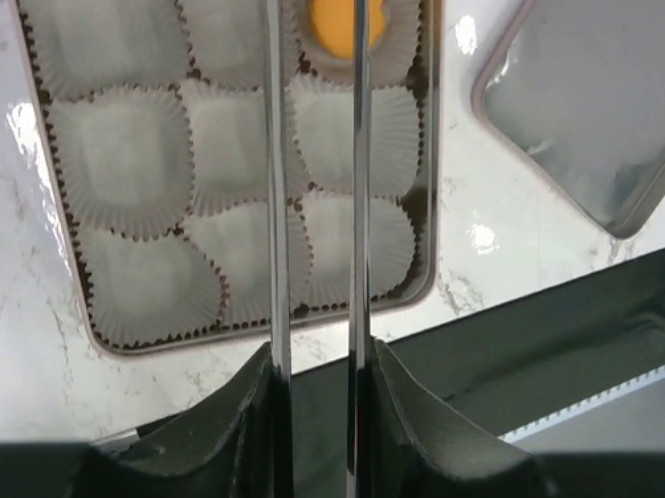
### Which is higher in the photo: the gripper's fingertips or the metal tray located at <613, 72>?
The metal tray located at <613, 72>.

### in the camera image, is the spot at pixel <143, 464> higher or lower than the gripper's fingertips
Lower.

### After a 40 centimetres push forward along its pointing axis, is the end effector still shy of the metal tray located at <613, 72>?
No.

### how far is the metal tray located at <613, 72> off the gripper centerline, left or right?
19.6 centimetres right.

